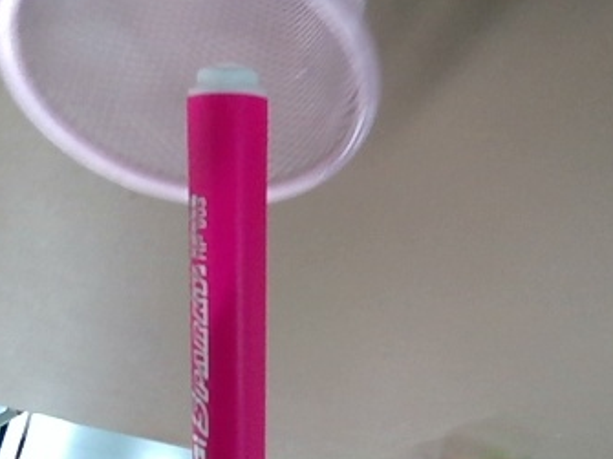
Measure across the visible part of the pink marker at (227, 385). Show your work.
Physical size ≈ 1.5 cm
Endpoints: (191, 385), (264, 385)
Size in pixels = 264 − 191 = 73 px
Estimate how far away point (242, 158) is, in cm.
12.7
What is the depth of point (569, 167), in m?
0.32
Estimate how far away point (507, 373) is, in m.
0.53
